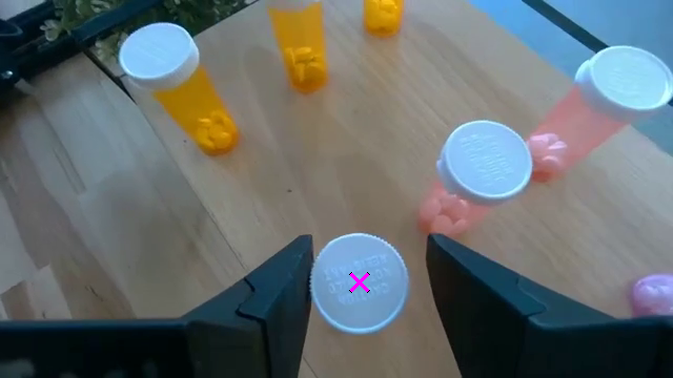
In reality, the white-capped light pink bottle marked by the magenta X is 25 mm wide.
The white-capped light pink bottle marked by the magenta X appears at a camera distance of 89 mm.
